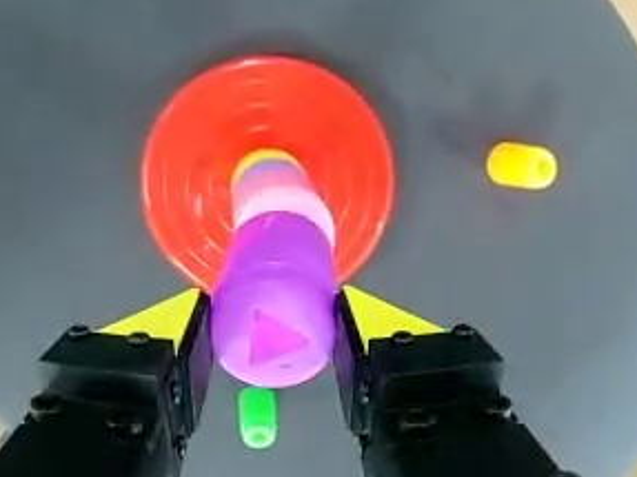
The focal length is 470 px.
[request] Would you say the orange cylinder at (520, 163) lies more than 50 centimetres from where the camera is?
[reply] no
[request] Would you say the green cylinder at (258, 415) lies more than 20 centimetres from where the camera is?
[reply] yes
[request] Would you say the purple cylinder at (271, 298) lies more than 4.7 centimetres from where the camera is?
[reply] yes
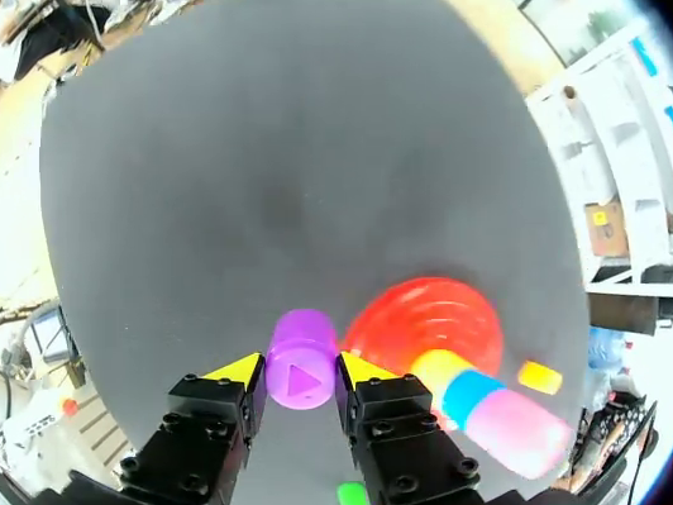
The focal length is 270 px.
[request] Would you say the small purple plastic cylinder at (301, 348) lies more than 15 centimetres from where the camera is?
[reply] no
[request] Would you say the surface at (505, 248) lies more than 10 centimetres from where the camera is?
[reply] yes
[request] Would you say the surface at (305, 63) lies more than 50 centimetres from where the camera is?
[reply] no
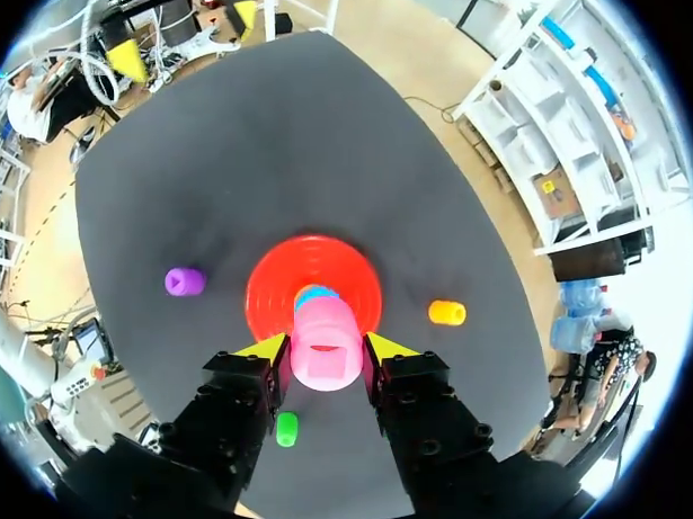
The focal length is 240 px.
[request] Would you say the surface at (468, 381) lies more than 70 centimetres from where the camera is?
[reply] no
[request] Would you say the pink cylinder at (327, 346) lies more than 5 centimetres from where the camera is?
[reply] yes
